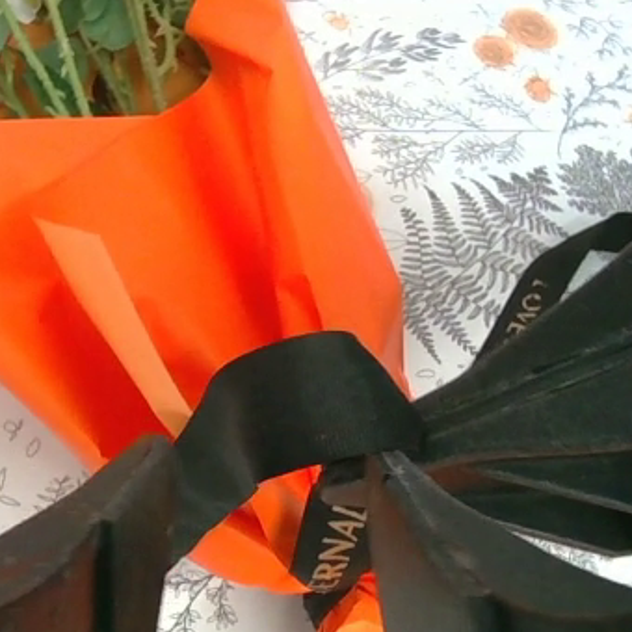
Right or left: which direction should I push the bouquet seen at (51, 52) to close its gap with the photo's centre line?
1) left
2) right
2
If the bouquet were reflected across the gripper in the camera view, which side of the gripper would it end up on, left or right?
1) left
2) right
2
